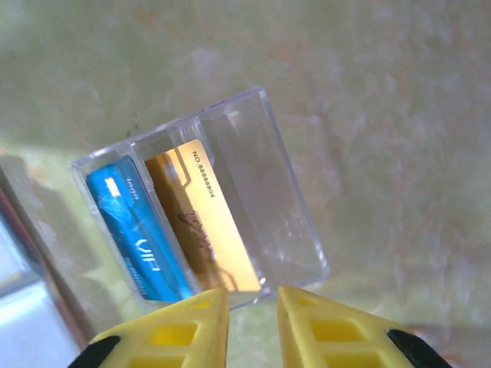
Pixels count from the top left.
**Starting from the centre of the picture, which direction leads away from the blue credit card located at x=116, y=187, left or right?**
Right

**Was the camera aimed too far right to have the blue credit card located at x=116, y=187 centred?**
Yes

